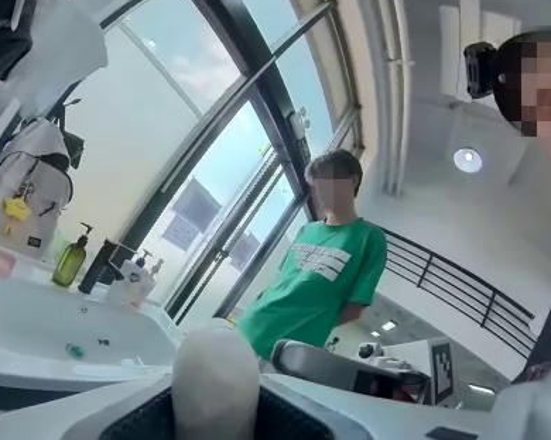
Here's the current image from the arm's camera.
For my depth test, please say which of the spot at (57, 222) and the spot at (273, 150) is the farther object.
The spot at (273, 150).
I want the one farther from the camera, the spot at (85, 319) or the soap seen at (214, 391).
The spot at (85, 319).
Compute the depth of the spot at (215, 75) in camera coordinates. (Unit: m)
1.543 m.
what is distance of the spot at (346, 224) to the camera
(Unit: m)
0.952 m.
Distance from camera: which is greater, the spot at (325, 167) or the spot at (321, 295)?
The spot at (325, 167).
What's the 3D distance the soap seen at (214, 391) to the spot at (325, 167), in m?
0.978 m.
